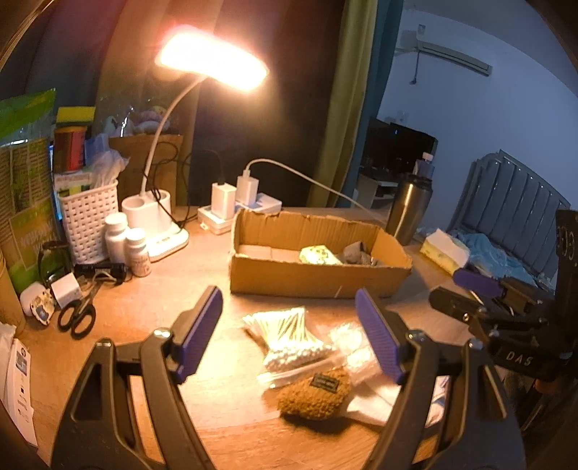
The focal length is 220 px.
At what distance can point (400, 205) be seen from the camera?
1.489 ft

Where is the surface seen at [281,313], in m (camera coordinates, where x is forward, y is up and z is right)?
(0.233, -0.088, -0.006)

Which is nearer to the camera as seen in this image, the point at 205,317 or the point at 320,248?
the point at 205,317

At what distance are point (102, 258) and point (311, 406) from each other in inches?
12.97

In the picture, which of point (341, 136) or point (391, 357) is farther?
point (341, 136)

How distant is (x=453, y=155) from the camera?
5.001ft

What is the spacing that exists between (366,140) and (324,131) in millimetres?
707

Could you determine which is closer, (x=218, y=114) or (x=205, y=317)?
(x=205, y=317)

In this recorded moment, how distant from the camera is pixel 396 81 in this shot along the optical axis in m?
1.60

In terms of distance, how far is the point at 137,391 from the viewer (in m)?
0.13

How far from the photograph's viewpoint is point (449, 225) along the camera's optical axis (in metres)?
1.73

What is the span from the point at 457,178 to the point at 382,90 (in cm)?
107.1

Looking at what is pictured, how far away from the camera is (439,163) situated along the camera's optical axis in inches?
64.24

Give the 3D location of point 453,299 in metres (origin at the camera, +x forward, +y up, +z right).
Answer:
(0.126, -0.049, 0.124)

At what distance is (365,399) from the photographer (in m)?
0.16

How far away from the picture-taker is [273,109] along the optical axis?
775 mm

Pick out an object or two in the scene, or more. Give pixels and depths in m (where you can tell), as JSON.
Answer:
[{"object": "white paper towel", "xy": [375, 401], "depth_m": 0.159}, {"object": "counter", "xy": [202, 264], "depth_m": 0.312}, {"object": "brown fuzzy pouch", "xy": [314, 396], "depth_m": 0.146}, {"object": "white woven basket", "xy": [90, 220]}, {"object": "white power strip", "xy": [216, 223], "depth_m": 0.379}, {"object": "lit desk lamp", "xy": [212, 61], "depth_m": 0.160}]

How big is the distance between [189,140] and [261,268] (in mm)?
378
